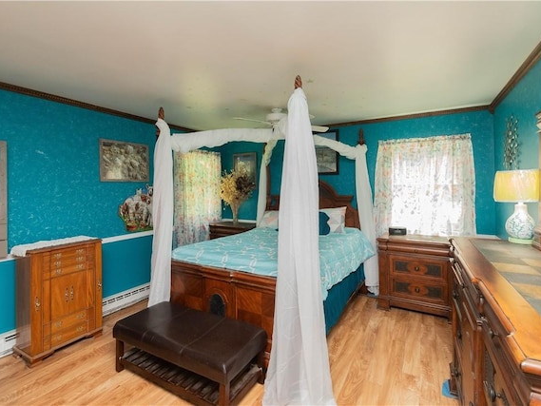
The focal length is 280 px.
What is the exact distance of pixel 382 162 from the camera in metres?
3.82

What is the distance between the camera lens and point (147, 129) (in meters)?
3.83

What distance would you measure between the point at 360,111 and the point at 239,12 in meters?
2.37

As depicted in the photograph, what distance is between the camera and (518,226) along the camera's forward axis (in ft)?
6.33

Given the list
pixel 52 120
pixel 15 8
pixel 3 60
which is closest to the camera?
pixel 15 8

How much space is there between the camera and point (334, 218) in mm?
3754

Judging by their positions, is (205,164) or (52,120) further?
(205,164)

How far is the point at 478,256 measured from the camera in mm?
1621

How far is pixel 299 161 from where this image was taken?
1872mm

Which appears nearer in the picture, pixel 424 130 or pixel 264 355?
pixel 264 355

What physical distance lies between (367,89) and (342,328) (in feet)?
8.08

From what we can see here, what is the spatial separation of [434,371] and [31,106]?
4343 mm

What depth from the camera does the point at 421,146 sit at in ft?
11.8

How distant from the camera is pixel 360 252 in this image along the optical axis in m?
3.32

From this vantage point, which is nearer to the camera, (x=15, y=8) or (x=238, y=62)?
(x=15, y=8)

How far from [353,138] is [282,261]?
2.80 metres

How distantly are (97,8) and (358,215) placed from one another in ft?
10.9

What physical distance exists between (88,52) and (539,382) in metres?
2.76

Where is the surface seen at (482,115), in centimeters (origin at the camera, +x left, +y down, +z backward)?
(-255, -105, -330)

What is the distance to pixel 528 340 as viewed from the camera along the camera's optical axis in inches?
29.0

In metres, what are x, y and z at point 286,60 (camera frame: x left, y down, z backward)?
(-0.12, -1.07, -2.06)

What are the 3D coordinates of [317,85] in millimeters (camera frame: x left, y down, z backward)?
(-437, -1098, -2564)

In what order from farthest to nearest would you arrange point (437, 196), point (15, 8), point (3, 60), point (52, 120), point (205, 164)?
point (205, 164) > point (437, 196) > point (52, 120) > point (3, 60) > point (15, 8)
